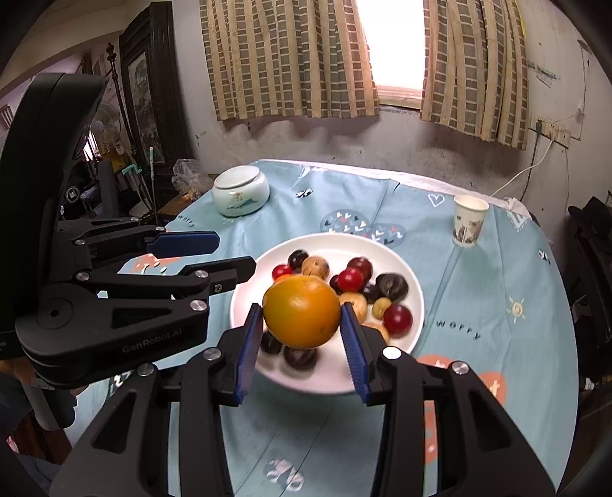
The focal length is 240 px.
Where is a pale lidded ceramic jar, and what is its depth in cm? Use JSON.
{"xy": [241, 191], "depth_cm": 48.0}
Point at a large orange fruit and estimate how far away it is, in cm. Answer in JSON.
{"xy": [302, 312], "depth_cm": 10.3}
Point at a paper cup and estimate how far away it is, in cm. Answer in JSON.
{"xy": [469, 220], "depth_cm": 33.6}
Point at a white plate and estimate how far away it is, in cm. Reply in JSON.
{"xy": [386, 260], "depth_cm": 34.4}
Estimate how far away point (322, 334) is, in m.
0.10
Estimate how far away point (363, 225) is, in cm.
45.0
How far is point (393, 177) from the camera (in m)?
0.57
